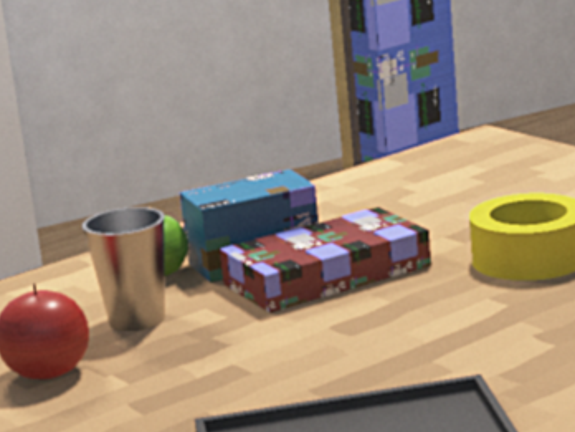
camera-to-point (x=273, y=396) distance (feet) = 4.7
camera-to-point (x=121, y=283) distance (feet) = 5.1
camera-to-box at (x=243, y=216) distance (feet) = 5.5
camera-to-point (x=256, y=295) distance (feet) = 5.3
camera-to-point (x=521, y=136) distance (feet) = 6.7
